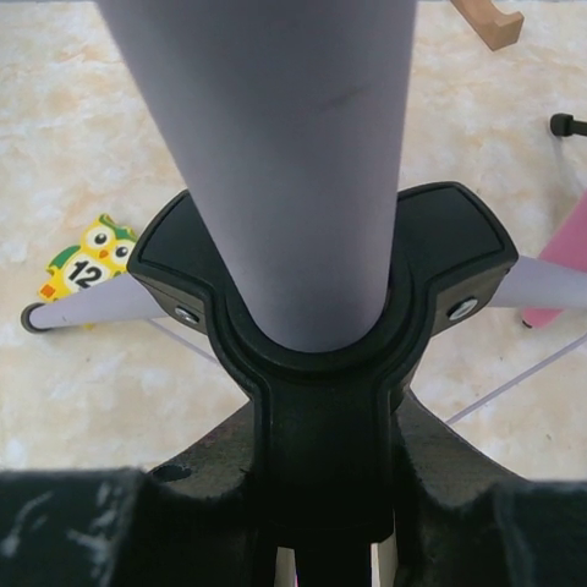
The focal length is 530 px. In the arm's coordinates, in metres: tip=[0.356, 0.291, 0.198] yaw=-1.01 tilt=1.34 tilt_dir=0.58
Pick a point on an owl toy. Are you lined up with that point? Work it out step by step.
Owl toy: pixel (89, 262)
Spot straight below the gripper: (360, 471)
Error right in the image ≈ -0.176 m
Error up in the image ≈ 0.126 m
Image right, in the arm's axes = (cos(yaw), sin(yaw)) = (cos(-1.01), sin(-1.01)) = (0.532, -0.847)
Image up, in the arm's axes = (-sin(yaw), cos(yaw)) = (0.847, 0.532)
Move = error right × image right + error up × image up = -0.176 × (0.532, -0.847) + 0.126 × (0.847, 0.532) = (0.013, 0.216) m
Goal = tip + move = (0.356, 0.291) + (0.013, 0.216) = (0.369, 0.507) m
Length of the move = √(0.013² + 0.216²) = 0.216 m
Lined up (within 0.02 m)? 0.216 ≥ 0.02, so no
